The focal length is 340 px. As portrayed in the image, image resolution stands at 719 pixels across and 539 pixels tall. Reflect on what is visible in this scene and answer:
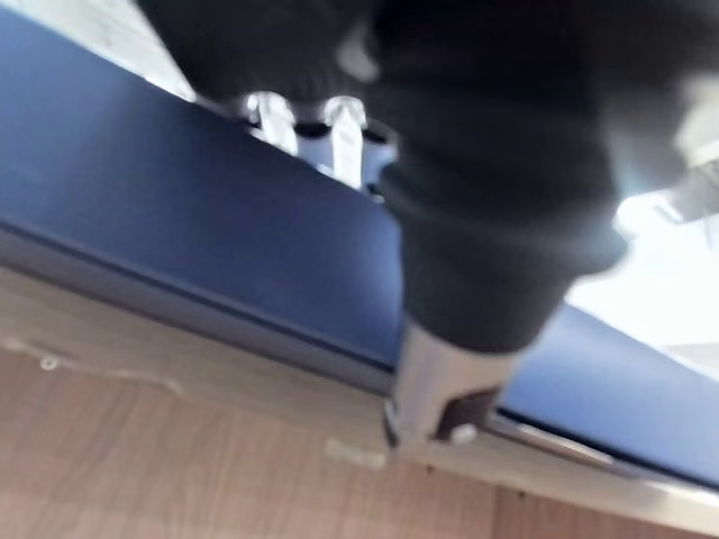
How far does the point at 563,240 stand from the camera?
2.39 inches

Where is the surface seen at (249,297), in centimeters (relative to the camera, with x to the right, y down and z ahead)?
(-2.9, 0.5, 8.3)

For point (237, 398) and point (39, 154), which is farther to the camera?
point (237, 398)

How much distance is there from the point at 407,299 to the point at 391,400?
0.03 meters

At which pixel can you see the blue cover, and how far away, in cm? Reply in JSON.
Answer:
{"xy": [170, 225], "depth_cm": 7.9}

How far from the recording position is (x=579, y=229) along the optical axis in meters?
0.06

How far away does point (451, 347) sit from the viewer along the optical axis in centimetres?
7.3

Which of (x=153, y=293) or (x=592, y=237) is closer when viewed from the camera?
(x=592, y=237)

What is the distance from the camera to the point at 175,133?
3.32 inches

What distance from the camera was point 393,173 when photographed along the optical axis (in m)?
0.06

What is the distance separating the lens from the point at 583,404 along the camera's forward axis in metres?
0.10

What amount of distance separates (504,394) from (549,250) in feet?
0.16

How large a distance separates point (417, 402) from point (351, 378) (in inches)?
0.73

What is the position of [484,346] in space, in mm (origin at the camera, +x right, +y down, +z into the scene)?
(25, 15, 71)

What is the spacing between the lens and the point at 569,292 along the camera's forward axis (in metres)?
0.07

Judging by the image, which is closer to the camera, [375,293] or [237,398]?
[375,293]

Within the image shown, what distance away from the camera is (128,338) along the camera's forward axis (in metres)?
0.09
